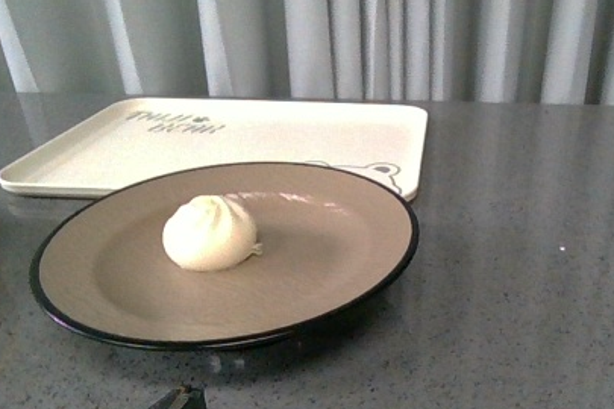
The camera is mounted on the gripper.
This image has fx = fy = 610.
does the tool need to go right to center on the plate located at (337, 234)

no

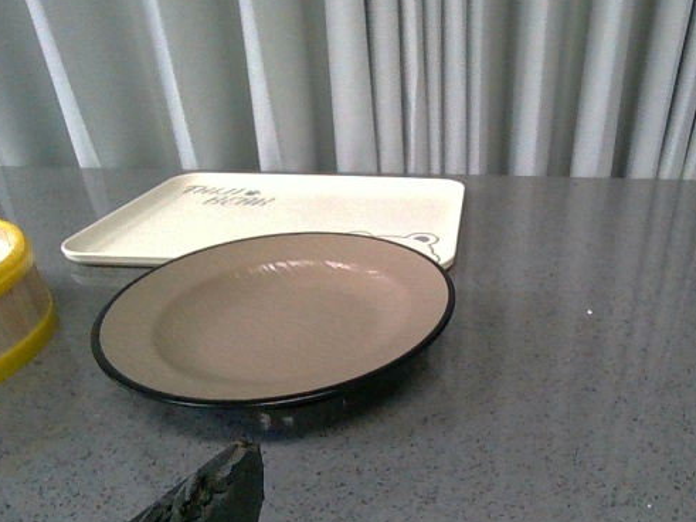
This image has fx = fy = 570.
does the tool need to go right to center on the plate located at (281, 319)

no

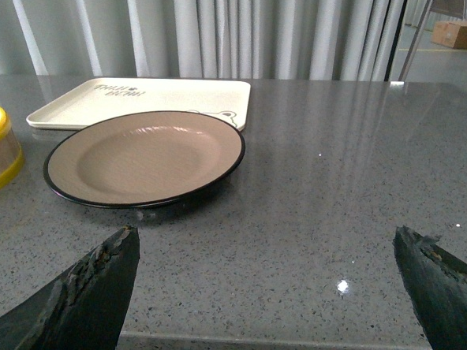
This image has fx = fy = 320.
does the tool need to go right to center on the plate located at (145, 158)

no

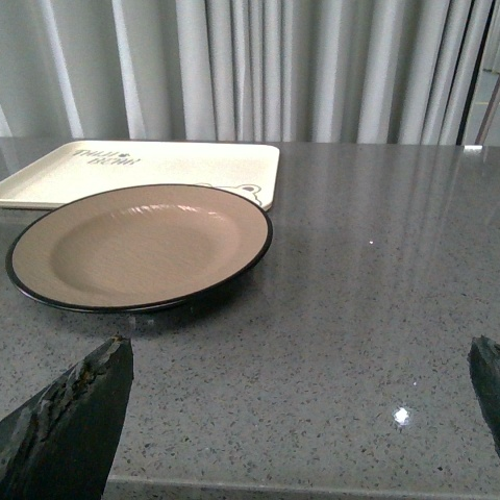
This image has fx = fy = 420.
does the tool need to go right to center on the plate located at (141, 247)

no

